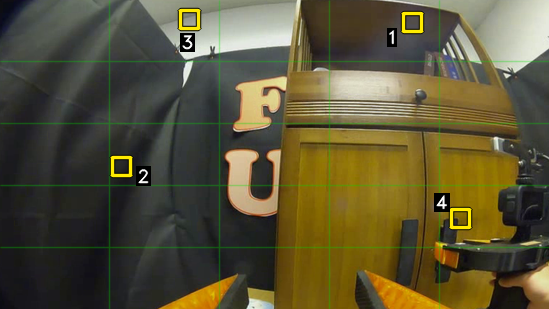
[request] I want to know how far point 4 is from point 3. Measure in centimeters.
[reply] 252.8
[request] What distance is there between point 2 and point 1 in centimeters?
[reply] 124.4
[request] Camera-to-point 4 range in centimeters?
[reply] 31.6
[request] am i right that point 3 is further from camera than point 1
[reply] Yep
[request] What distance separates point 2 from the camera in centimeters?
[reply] 76.5
